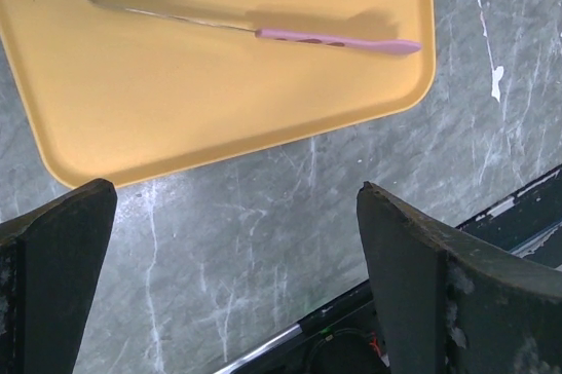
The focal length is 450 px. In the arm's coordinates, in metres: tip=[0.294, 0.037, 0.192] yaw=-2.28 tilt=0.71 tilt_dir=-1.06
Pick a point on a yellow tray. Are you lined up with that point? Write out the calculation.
Yellow tray: pixel (160, 97)
Where the gripper would land if lowered straight down: (173, 104)
Error right in the image ≈ -0.010 m
Error up in the image ≈ 0.005 m
Image right, in the arm's axes = (cos(yaw), sin(yaw)) = (cos(-2.28), sin(-2.28)) = (-0.651, -0.759)
Image up, in the arm's axes = (-sin(yaw), cos(yaw)) = (0.759, -0.651)
Move = error right × image right + error up × image up = -0.010 × (-0.651, -0.759) + 0.005 × (0.759, -0.651) = (0.010, 0.004) m
Goal = tip + move = (0.294, 0.037) + (0.010, 0.004) = (0.304, 0.041) m
Distance to move = √(0.010² + 0.004²) = 0.011 m
Lined up (within 0.02 m)? 0.011 < 0.02, so yes
